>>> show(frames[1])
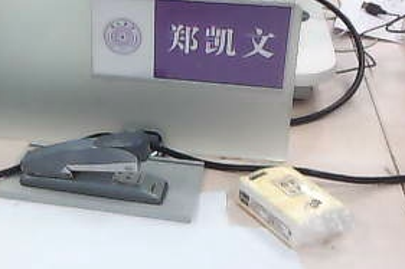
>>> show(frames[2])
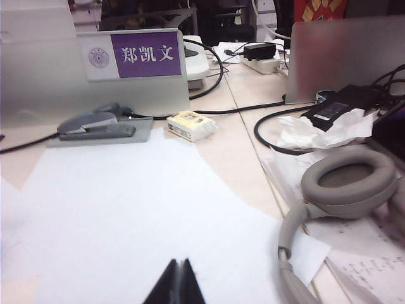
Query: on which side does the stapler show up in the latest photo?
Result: left
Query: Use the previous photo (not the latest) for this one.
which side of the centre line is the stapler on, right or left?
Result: left
